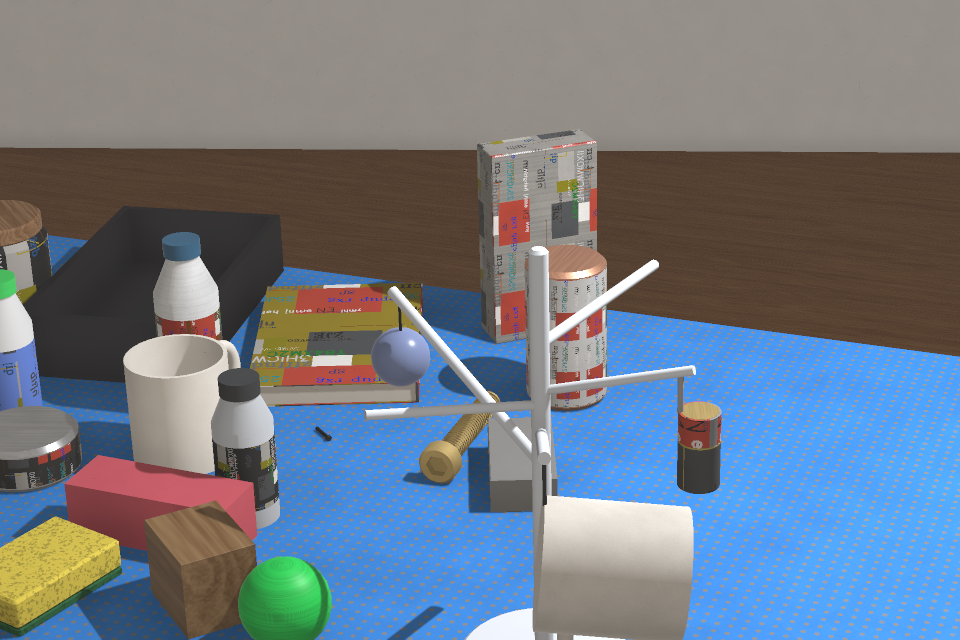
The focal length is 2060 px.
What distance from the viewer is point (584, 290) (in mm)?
1632

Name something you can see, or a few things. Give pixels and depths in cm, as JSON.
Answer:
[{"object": "bolt", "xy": [453, 446], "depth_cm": 156.6}, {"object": "ball", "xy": [400, 356], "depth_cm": 136.5}]

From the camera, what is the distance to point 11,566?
1421mm

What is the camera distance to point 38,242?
1794mm

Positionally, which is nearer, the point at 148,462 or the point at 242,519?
the point at 242,519

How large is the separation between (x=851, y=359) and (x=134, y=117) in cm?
305.4

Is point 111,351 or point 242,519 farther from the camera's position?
point 111,351

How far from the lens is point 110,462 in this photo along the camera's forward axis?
4.996 feet

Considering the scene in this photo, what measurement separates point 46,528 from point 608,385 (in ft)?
1.519

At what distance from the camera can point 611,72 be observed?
4.430 metres

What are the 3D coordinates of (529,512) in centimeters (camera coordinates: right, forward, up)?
(3.7, 152.7, -14.3)

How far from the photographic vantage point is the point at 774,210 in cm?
415.6

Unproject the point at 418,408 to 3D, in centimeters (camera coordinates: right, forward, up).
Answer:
(-3.7, 123.3, -5.3)

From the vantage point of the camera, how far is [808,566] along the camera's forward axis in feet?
4.751

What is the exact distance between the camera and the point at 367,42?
444.9cm

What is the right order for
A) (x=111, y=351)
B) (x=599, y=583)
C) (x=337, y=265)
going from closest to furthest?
(x=599, y=583) < (x=111, y=351) < (x=337, y=265)

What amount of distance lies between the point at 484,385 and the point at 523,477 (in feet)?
0.708

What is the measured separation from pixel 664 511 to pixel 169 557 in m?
0.367
